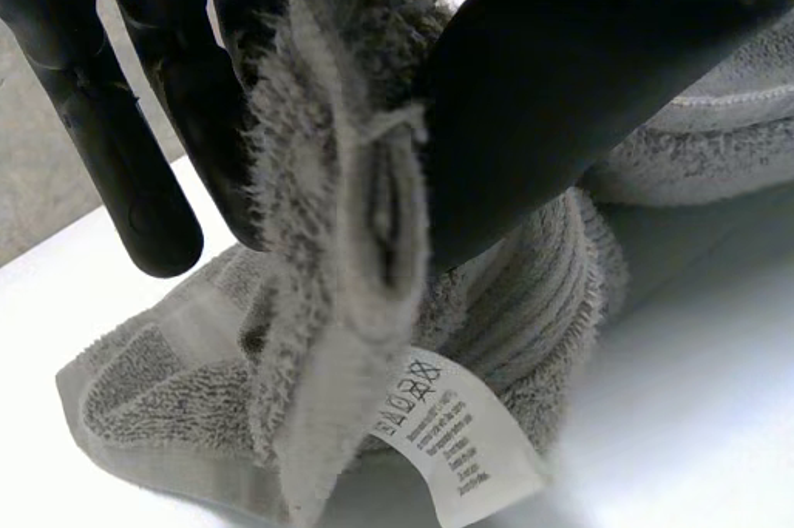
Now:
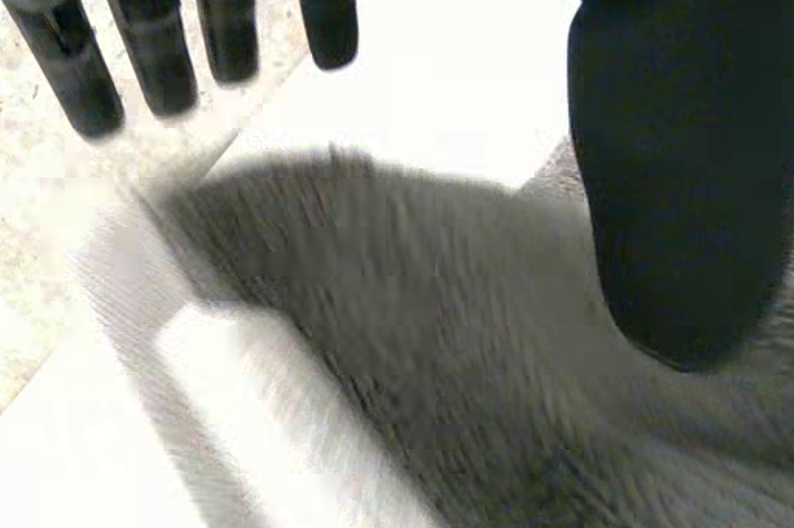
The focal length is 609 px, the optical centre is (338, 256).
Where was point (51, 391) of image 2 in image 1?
out of view
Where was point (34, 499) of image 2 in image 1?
out of view
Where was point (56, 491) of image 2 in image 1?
out of view
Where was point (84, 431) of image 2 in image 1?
out of view
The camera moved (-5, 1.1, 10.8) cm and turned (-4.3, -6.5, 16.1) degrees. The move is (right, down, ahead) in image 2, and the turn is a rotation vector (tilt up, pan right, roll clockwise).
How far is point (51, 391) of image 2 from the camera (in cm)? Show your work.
Match in image 1: out of view, so can't triangulate
Depth by eye ≈ 50.2 cm
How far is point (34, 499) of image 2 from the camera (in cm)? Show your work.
Match in image 1: out of view, so can't triangulate
Depth by eye ≈ 39.0 cm
